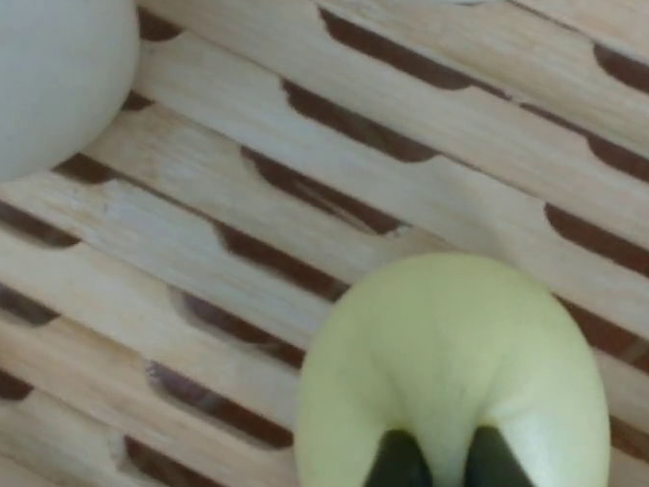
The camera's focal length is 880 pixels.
1. Which object has the greater depth, the spot at (521, 337) or the spot at (203, 391)?
The spot at (203, 391) is the more distant one.
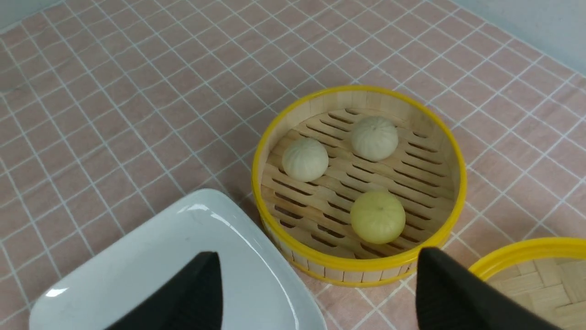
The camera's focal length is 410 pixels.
2. Which object has the greater depth, the spot at (350, 211) or the spot at (402, 52)?
The spot at (402, 52) is the more distant one.
